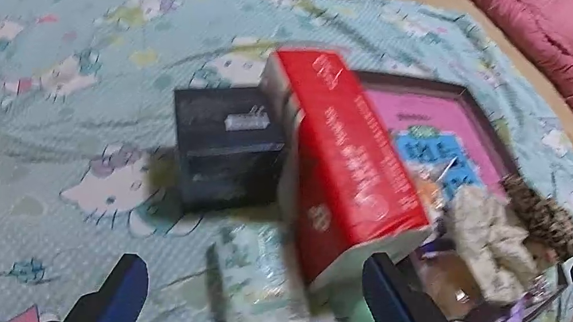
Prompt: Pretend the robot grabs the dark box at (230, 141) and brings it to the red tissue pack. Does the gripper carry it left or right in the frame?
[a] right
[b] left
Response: a

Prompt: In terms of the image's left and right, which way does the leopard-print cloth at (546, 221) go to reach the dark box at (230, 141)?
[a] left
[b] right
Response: a

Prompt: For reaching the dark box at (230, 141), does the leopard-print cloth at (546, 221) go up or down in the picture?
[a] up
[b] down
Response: a

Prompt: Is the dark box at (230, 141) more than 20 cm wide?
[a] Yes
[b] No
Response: b

